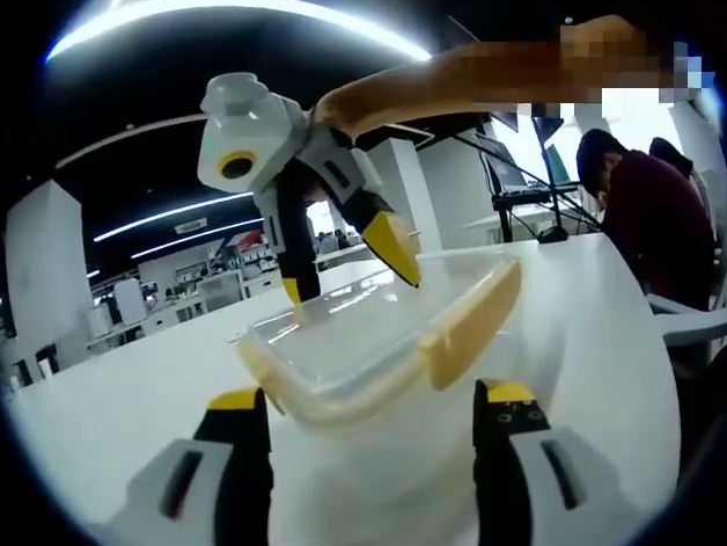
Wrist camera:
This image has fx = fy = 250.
Input: Give me the range from the camera to the monitor at 507,169.
Output: 76.2 centimetres
Input: Tell me how far into the scene the long side latch at 472,319 sits, measured from the camera.
Output: 9.7 centimetres
Input: I want the one farther from the camera, the spot at 456,460 or the spot at 540,293.
Output: the spot at 540,293
Input: The spot at 393,150 vs the spot at 534,278: is the first one farther from the camera? Return a boolean.
Output: true
Input: Based on this photo, what's the distance between the spot at 540,293 and the long side latch at 472,319?
Output: 24.4 centimetres
Input: Can you tell how far the spot at 412,216 is from the camera?
Output: 431.0 centimetres
